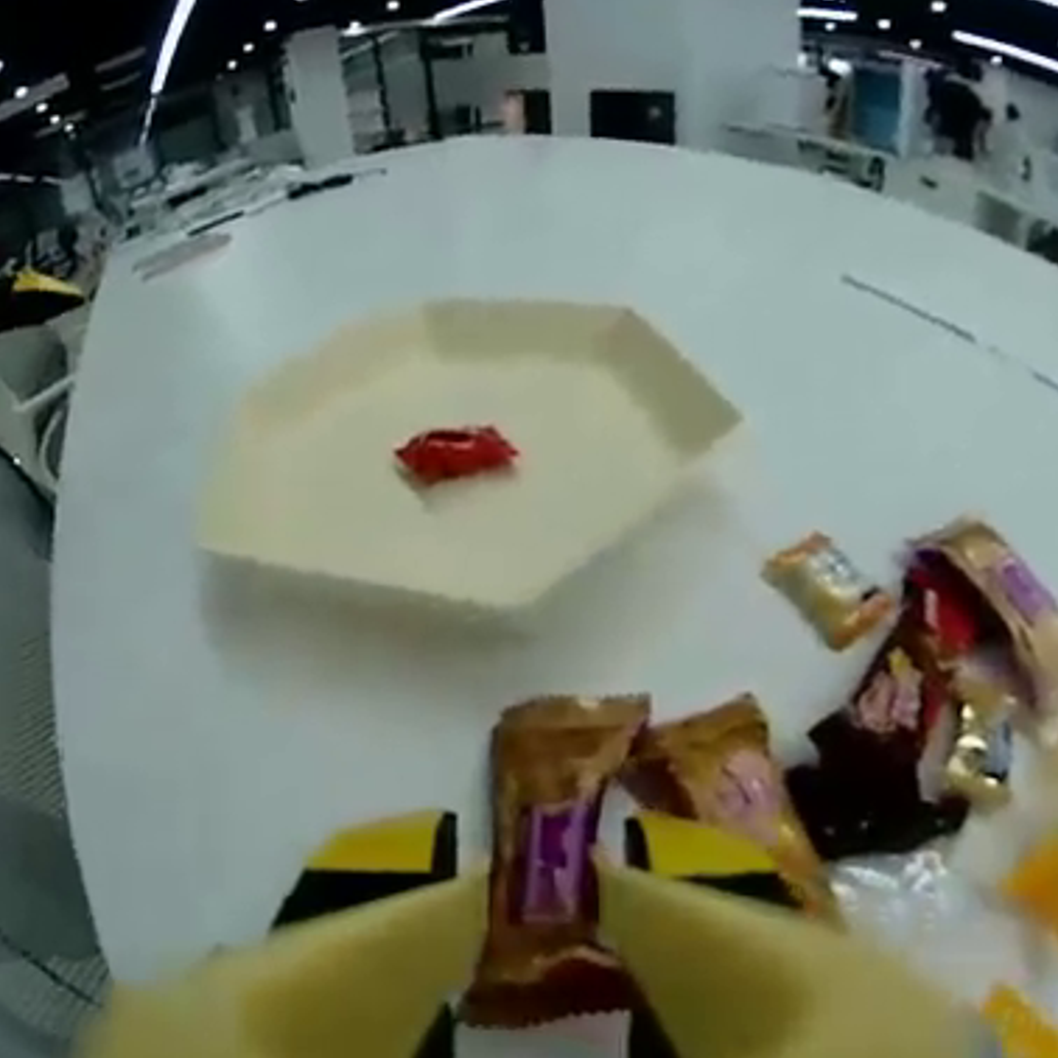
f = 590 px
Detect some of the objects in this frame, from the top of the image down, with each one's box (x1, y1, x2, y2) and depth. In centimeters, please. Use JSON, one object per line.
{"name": "cream hexagonal tray", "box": [199, 299, 739, 613], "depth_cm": 25.3}
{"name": "red wrapped candy", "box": [395, 425, 518, 487], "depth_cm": 22.2}

